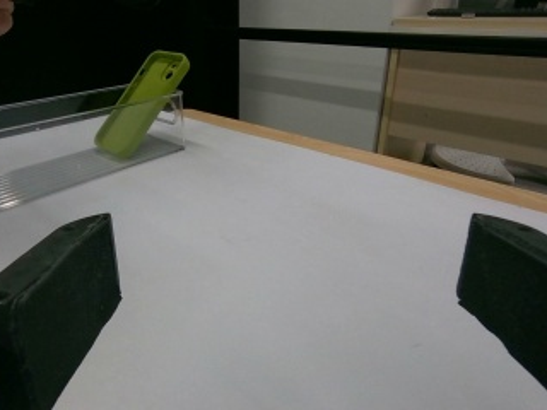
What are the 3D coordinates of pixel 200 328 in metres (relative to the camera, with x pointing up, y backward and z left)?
(-0.072, -0.214, 0.042)

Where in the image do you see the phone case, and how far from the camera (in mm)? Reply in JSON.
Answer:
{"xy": [142, 103], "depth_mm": 409}

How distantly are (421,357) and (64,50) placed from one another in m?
1.196

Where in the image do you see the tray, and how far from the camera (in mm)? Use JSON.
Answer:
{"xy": [21, 161], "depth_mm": 330}

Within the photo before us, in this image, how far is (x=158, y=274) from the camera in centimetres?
25.6

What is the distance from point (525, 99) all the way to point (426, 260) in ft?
3.892

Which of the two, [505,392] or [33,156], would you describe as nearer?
[505,392]

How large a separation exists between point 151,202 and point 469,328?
27.3 cm

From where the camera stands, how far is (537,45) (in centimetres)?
85.5

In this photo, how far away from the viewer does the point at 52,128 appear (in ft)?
1.128

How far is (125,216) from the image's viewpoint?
1.063 ft

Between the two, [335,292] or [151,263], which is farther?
[151,263]

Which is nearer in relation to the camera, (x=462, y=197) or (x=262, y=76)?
(x=462, y=197)

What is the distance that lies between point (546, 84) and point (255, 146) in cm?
109.0

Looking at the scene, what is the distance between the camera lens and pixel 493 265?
8.6cm

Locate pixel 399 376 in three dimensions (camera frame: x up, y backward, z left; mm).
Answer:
(-86, -189, -63)

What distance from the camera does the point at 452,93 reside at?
51.38 inches

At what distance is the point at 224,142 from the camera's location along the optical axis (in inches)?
19.84

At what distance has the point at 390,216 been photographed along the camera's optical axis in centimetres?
33.1
